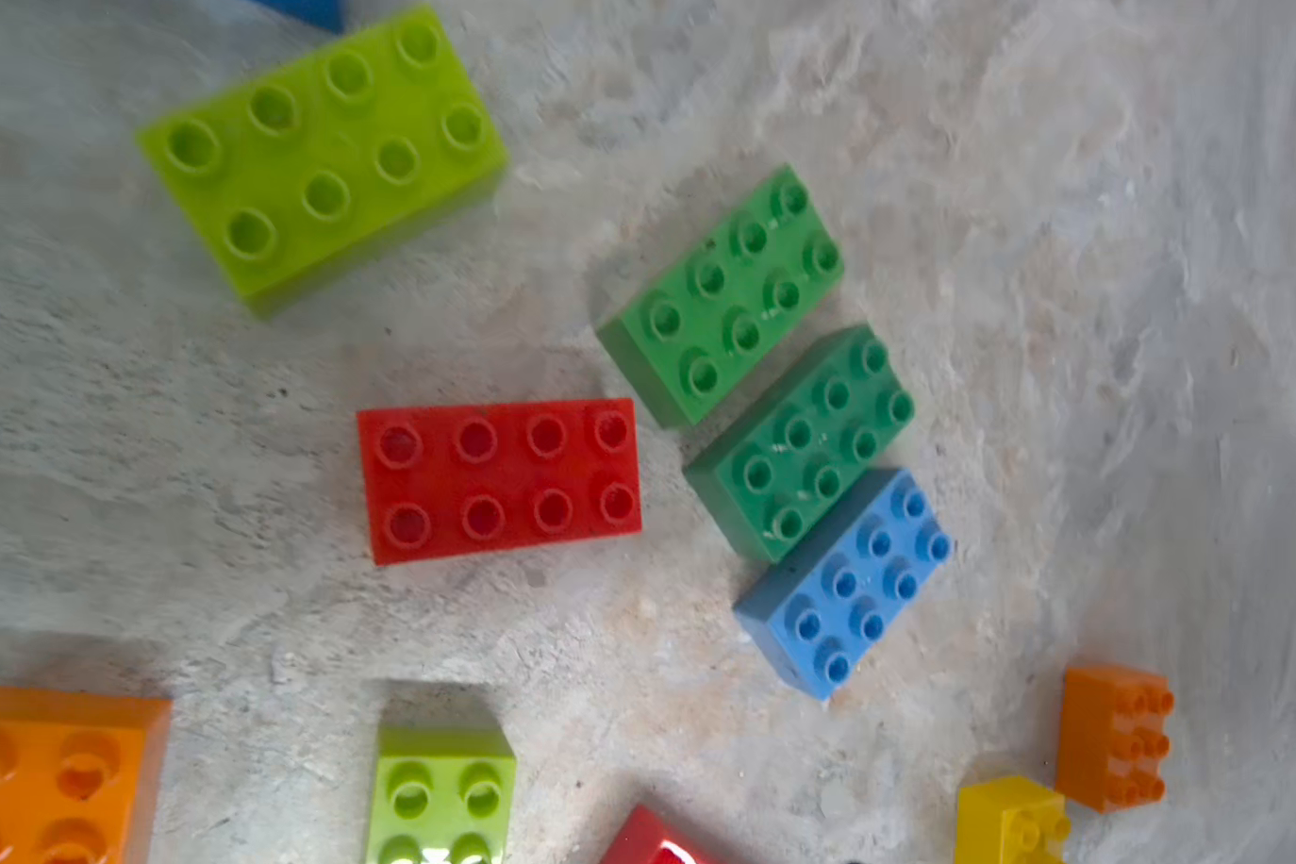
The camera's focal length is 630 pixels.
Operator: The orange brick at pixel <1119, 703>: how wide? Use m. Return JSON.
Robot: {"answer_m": 0.040}
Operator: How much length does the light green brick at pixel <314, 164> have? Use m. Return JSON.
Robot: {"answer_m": 0.060}
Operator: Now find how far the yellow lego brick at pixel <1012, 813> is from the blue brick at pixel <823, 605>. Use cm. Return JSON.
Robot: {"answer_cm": 11.1}
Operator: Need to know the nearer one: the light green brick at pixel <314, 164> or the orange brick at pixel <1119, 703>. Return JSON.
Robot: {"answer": "light green brick"}
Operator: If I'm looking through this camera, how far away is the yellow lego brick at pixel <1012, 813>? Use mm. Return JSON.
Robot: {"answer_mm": 216}
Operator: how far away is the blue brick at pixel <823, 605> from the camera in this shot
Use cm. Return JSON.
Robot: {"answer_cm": 17.7}
